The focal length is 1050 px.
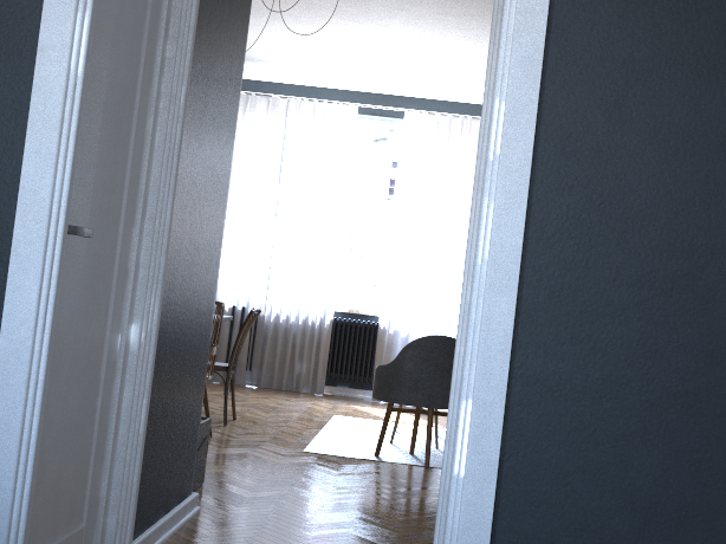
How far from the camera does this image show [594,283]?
2.40 meters

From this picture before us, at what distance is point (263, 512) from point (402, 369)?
1.97m

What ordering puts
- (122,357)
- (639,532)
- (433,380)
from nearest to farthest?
(639,532) → (122,357) → (433,380)

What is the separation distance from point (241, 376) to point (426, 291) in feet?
6.31

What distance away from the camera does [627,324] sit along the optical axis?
2390 mm

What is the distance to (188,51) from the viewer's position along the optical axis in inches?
136

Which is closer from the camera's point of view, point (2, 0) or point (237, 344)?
point (2, 0)

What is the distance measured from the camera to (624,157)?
7.87 feet

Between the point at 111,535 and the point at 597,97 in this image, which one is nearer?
the point at 597,97

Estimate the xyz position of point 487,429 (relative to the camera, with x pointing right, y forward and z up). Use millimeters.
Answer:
(284, 2377, -358)

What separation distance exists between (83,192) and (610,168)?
141 centimetres

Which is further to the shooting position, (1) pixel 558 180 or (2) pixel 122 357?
(2) pixel 122 357

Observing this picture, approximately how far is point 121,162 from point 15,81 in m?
0.68

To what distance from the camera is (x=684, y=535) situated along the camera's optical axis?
2.37 metres

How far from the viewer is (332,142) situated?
10.00 metres

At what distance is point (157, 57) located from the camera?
11.0ft

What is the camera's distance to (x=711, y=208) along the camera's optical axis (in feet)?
7.82

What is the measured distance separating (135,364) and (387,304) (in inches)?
260

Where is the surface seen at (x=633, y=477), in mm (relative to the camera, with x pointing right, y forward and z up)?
(617, 2381, -468)

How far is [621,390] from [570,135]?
0.60m

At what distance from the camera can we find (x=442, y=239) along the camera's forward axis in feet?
32.5

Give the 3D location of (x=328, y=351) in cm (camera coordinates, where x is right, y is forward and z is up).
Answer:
(-33, 997, -76)

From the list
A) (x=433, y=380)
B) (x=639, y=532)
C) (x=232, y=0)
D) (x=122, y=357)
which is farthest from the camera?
(x=433, y=380)
